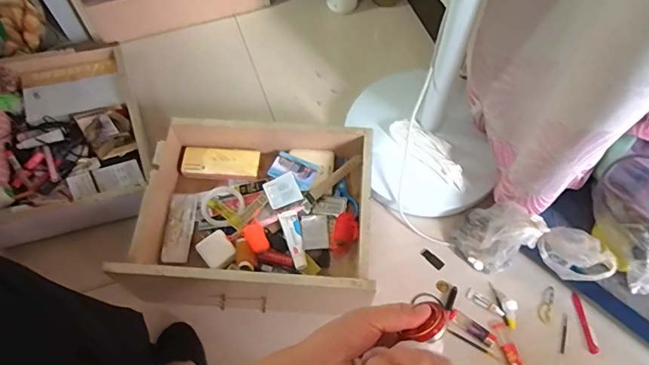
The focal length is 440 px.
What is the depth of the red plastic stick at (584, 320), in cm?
77.1
